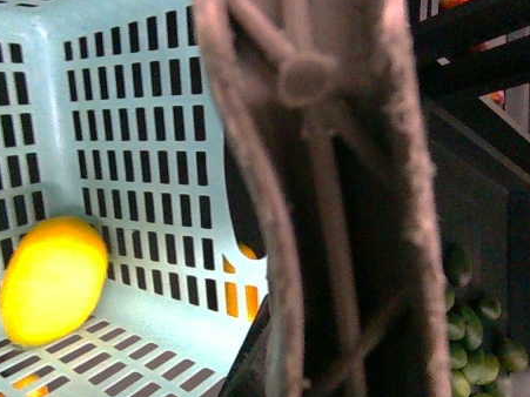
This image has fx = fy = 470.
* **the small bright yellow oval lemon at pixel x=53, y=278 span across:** 6.1 centimeters
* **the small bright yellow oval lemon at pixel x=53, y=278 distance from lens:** 28.8 centimeters
